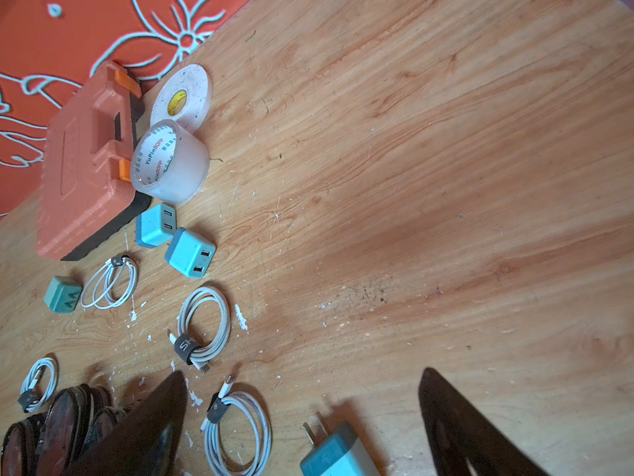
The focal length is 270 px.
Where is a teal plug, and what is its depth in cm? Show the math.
Location: (63, 293)
Edge pixels: (47, 289), (77, 301)
Size in the image = sqrt((77 - 47)^2 + (301 - 289)^2) = 32 px
Physical size: about 5.0 cm
Depth = focal length * physical size / size in the image = 270 * 5.0 / 32 = 42.2 cm
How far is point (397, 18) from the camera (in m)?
0.281
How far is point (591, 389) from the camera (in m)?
0.156
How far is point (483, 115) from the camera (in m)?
0.220
